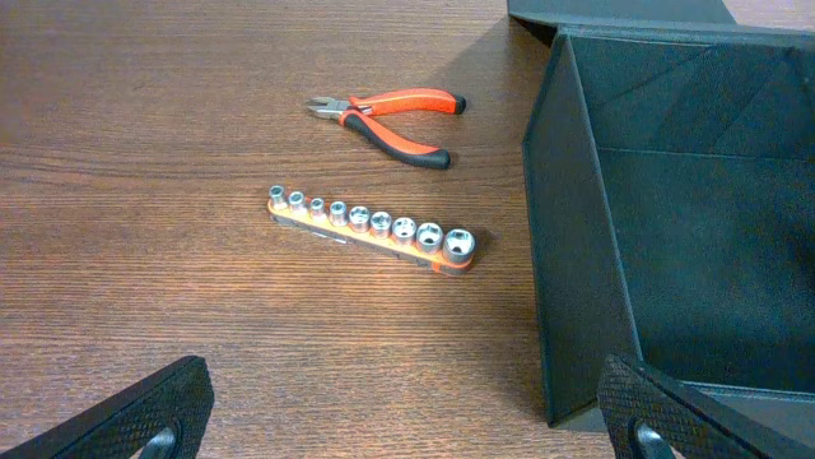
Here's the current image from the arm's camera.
The distance between the lens and the orange-and-black handle seen at (x=420, y=154) is 10.3in.
Centering the tool tip on the orange-and-black handle seen at (x=420, y=154) calls for a sideways translation of 0.3in right.
